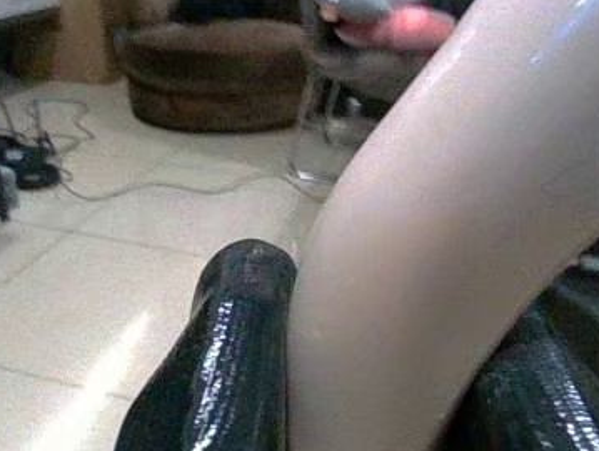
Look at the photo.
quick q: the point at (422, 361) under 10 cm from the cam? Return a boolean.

true

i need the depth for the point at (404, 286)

6.3 cm

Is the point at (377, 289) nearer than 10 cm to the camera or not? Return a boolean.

true

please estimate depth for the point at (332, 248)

6.9 cm

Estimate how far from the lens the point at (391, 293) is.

6.4 cm

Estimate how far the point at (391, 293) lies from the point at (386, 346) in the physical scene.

0.6 cm

